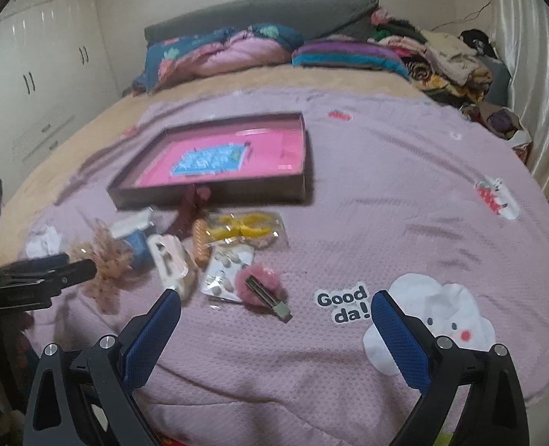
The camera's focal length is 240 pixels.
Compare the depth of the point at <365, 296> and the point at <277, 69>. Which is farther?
the point at <277, 69>
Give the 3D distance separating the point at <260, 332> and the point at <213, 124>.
41.4 cm
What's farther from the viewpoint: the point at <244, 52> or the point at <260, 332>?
the point at <244, 52>
